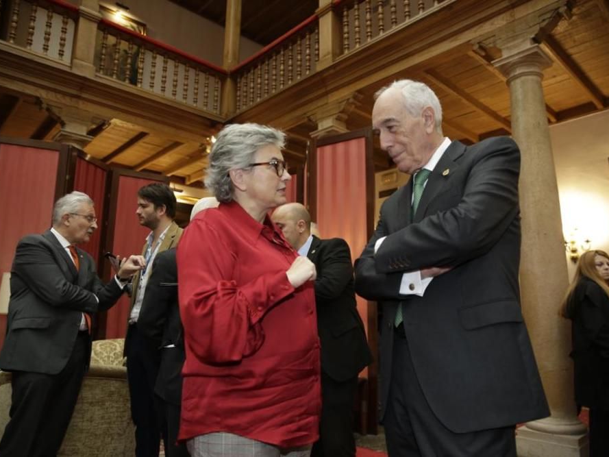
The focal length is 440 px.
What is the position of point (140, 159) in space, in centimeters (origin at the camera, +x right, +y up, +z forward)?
(-377, 159, 1024)

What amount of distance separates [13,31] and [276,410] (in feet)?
25.1

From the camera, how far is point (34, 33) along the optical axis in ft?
24.5

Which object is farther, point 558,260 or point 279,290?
point 558,260

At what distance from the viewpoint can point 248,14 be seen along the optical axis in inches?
456

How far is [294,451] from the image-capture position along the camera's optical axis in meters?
1.27

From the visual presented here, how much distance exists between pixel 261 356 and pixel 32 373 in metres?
1.74

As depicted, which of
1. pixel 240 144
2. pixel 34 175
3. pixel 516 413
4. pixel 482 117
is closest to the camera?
pixel 516 413

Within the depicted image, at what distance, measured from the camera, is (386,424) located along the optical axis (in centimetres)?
135

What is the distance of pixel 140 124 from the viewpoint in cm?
777

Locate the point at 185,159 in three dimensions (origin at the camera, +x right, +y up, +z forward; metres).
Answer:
(-2.66, 1.56, 10.01)

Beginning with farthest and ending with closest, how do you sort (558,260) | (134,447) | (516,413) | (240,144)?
(558,260) → (134,447) → (240,144) → (516,413)

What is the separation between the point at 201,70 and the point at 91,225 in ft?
22.3

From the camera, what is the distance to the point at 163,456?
3517 millimetres

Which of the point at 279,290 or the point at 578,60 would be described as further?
the point at 578,60

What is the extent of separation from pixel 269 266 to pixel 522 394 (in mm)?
719

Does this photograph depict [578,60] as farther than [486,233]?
Yes

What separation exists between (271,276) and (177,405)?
1.12m

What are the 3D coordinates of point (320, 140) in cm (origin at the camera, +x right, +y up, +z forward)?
(20, 112, 569)

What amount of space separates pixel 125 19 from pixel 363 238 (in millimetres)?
8392

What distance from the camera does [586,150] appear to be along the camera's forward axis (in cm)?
705

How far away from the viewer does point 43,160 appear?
5536 mm

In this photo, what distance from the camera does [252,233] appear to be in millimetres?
1295
